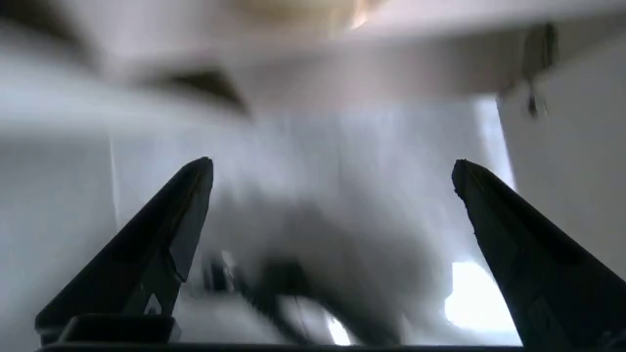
Give me the range from the camera to the point at (411, 159). Use cm. Answer: ~63.1 centimeters.
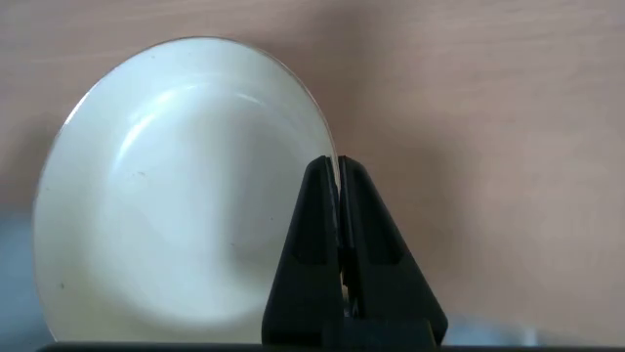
Give me the range from the camera to the point at (240, 112). Use cm. Answer: ~17.0 centimeters.
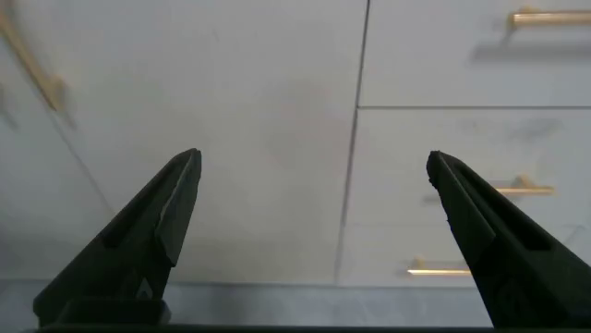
Give me the range from the camera to the point at (232, 282). Use cm. Answer: ~78.7 centimeters.
